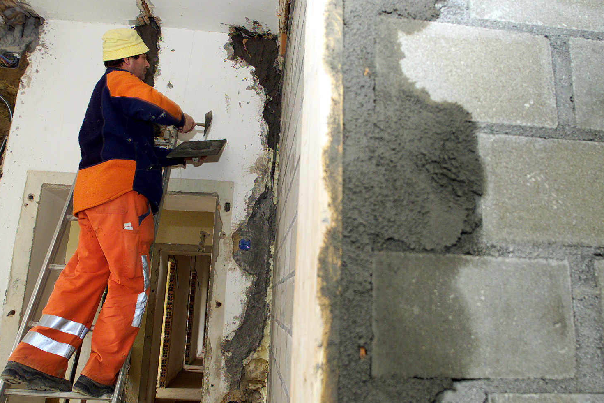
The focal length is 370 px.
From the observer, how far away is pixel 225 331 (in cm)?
195

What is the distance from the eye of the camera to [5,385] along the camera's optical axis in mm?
1361

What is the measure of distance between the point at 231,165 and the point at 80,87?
103cm

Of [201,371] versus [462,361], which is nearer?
[462,361]

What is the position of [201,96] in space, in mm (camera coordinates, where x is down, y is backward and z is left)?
(-635, -2179, 612)

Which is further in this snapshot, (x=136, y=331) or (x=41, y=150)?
(x=41, y=150)

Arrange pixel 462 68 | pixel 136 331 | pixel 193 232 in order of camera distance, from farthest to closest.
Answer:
pixel 193 232 > pixel 136 331 > pixel 462 68

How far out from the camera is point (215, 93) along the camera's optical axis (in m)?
2.20

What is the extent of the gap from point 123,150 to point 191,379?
21.5ft

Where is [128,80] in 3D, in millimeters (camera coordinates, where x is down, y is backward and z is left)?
(-520, -1535, 747)

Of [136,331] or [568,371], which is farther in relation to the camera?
[136,331]

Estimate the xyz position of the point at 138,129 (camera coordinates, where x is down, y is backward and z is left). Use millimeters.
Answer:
(-325, -1622, 742)

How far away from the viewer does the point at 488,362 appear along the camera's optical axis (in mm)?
656

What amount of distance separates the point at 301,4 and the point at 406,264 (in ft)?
3.21

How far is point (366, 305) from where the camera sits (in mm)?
642

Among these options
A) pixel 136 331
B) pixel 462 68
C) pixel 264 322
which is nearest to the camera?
pixel 462 68

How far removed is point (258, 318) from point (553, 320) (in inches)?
60.5

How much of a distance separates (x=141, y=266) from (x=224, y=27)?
1.59 m

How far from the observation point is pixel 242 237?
2069 mm

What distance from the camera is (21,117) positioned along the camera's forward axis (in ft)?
6.78

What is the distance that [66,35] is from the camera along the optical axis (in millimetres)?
2199

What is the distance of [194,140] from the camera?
6.54 ft

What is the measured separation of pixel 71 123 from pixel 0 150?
0.51m
